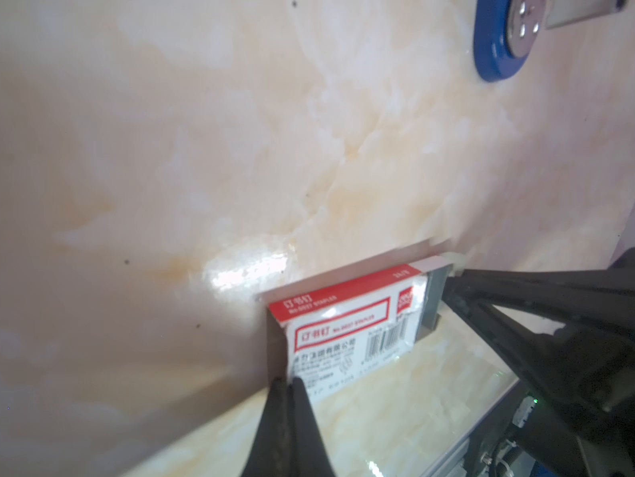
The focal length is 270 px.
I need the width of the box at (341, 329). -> 4.0 cm.
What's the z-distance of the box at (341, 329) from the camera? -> 9.8 cm.
